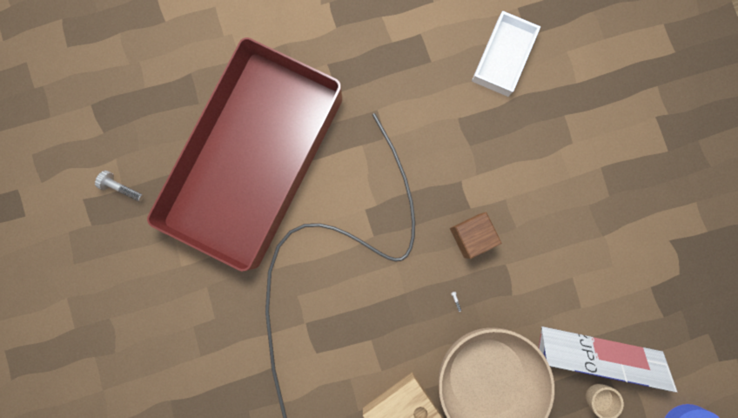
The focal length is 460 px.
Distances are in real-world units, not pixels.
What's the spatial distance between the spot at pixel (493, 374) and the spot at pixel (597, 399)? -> 12.8 centimetres
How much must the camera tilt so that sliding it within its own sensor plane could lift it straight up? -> 86 degrees
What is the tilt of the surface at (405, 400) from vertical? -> 90 degrees
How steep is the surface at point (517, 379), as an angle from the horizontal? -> 0 degrees
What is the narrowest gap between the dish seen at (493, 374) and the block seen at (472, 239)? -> 8.1 centimetres
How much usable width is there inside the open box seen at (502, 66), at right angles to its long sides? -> 4.6 centimetres
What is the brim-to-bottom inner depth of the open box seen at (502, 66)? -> 1.7 centimetres
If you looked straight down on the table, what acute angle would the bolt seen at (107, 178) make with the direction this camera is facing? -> 63 degrees
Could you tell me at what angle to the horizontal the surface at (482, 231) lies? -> 0 degrees
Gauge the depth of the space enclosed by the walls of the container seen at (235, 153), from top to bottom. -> 4.4 centimetres
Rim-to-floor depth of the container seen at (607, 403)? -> 1.7 centimetres
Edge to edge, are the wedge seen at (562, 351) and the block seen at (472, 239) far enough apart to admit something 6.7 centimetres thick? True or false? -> True
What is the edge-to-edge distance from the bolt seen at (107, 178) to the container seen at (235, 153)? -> 3.3 centimetres
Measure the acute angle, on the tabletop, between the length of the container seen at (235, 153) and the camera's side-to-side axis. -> 64 degrees
